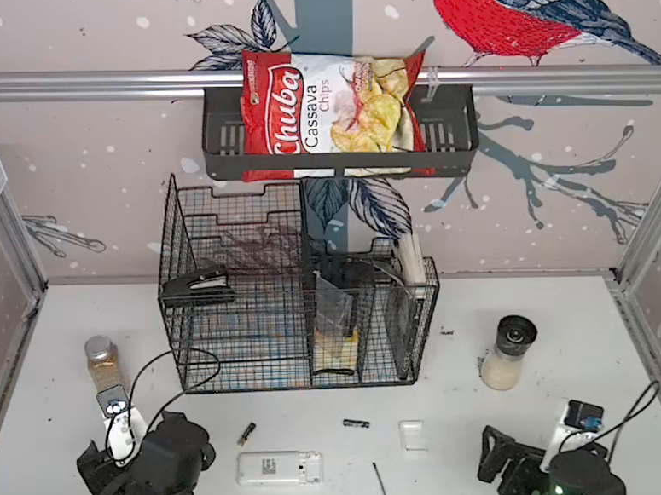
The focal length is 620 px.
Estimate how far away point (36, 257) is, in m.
1.235
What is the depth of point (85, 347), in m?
0.991
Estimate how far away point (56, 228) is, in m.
1.190
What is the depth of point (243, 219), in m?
1.173
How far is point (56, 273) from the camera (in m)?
1.267
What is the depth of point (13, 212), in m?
1.138
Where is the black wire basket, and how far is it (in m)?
(239, 297), 0.890 m
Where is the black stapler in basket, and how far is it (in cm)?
(200, 288), 90.2 cm
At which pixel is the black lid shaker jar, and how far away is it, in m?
(514, 335), 0.992 m
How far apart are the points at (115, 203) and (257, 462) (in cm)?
54.9
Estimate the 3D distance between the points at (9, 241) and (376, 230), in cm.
70.0
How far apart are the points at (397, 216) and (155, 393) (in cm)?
55.8
